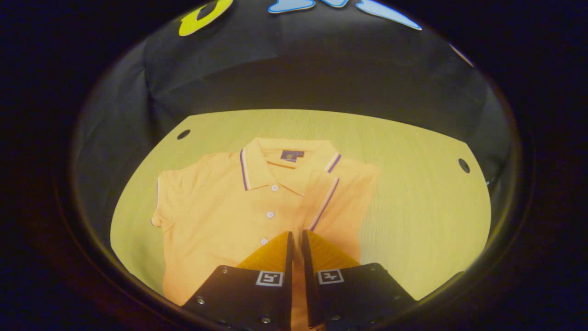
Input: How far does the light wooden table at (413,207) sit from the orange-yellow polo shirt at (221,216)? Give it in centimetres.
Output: Approximately 28.8 centimetres.
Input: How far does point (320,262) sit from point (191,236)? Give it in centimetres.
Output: Approximately 18.7 centimetres.
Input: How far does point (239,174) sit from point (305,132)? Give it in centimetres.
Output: Approximately 17.4 centimetres.
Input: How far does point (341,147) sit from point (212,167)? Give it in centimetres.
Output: Approximately 25.5 centimetres.
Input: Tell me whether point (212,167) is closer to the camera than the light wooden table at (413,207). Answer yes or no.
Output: No.
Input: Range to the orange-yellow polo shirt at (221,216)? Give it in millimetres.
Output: Approximately 180 millimetres.
